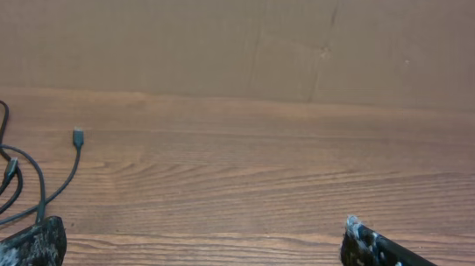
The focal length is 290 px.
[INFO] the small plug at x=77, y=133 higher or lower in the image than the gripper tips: higher
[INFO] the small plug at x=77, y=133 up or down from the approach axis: down
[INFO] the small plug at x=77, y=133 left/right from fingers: 19 centimetres to the left
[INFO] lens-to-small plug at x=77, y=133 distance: 42 centimetres
